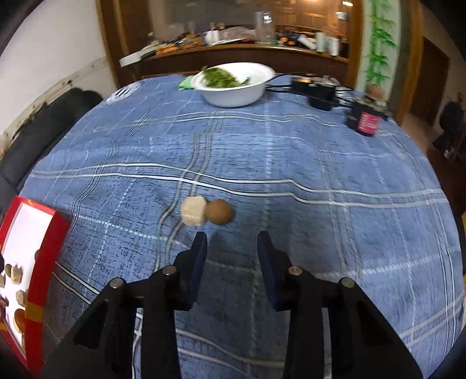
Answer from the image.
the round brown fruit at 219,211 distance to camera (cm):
13.3
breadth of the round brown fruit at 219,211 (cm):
2.3
